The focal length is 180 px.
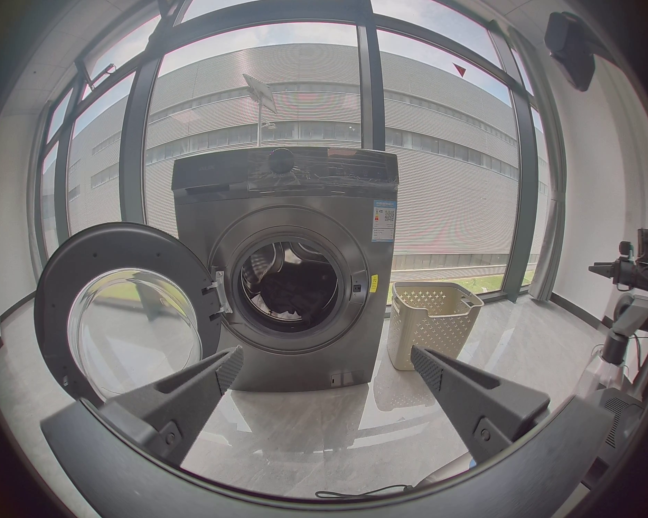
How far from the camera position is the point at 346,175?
1.330ft

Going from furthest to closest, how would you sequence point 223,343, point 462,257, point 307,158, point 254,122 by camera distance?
1. point 462,257
2. point 254,122
3. point 223,343
4. point 307,158

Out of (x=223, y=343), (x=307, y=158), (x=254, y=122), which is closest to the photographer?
(x=307, y=158)

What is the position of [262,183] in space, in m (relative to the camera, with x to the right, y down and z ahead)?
(-0.143, -0.176, 0.387)

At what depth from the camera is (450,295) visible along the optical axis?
2.666ft

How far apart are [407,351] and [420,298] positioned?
0.295 metres

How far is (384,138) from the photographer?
760 mm

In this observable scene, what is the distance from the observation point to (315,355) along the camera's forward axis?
1.845ft

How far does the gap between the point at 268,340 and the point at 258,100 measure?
3.957 ft

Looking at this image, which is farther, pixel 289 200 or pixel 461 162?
pixel 461 162

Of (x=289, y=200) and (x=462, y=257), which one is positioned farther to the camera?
(x=462, y=257)

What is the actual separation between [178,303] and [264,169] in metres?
0.361

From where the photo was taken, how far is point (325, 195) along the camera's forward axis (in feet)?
1.374

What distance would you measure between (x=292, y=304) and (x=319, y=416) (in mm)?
439

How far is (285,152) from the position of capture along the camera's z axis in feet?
1.243

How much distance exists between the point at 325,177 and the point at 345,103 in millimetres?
830

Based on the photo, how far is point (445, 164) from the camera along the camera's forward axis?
0.932m

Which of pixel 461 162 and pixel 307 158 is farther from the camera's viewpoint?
pixel 461 162

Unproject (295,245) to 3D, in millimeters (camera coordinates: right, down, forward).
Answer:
(-88, -41, 547)

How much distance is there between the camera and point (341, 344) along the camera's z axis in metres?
0.561

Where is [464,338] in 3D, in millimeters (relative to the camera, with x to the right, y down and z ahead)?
(623, 354, 633)

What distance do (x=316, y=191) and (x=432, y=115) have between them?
3.579ft

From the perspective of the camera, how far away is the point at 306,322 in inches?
21.78
